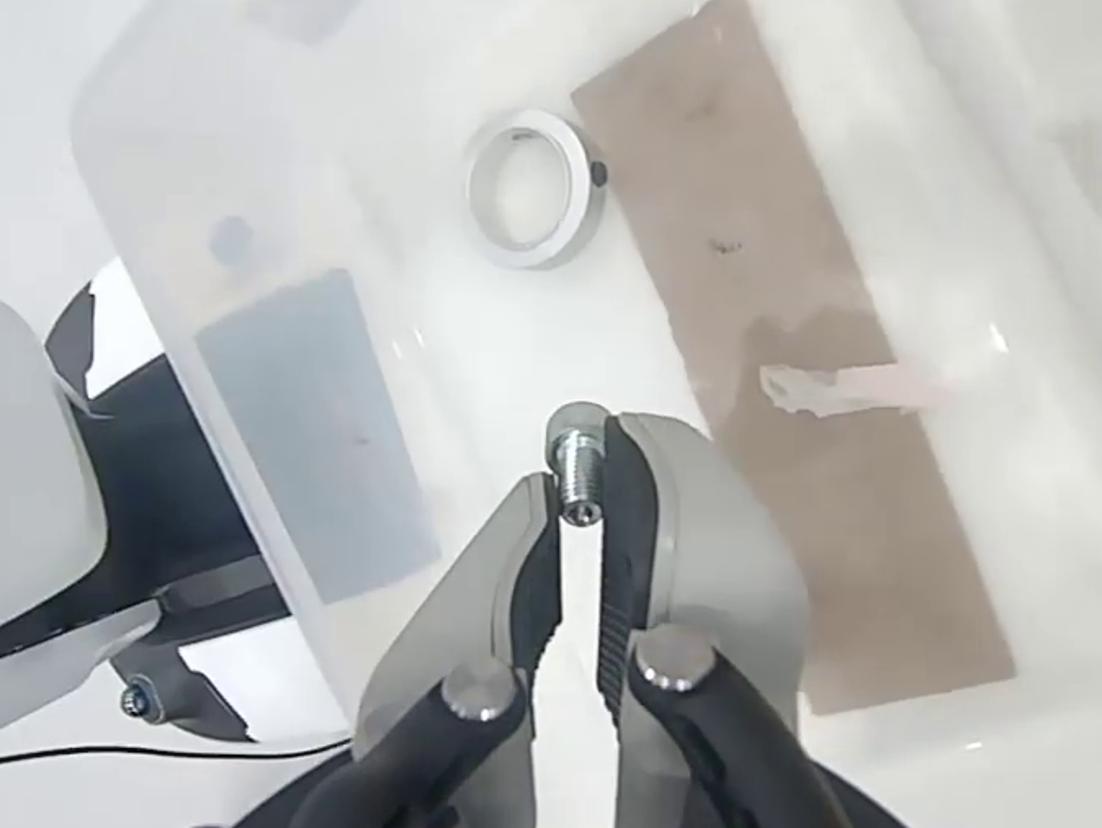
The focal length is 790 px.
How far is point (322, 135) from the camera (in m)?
0.282
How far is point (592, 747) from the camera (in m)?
0.291
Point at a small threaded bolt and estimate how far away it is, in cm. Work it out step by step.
Position in the image: (579, 427)
Endpoints: (571, 524), (578, 403)
Apparent span = √((578 − 571)² + (524 − 403)²) = 121 px
True span ≈ 1.9 cm
Depth = focal length × true span / apparent span = 790 × 1.9 / 121 = 12.4 cm
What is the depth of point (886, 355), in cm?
22.7
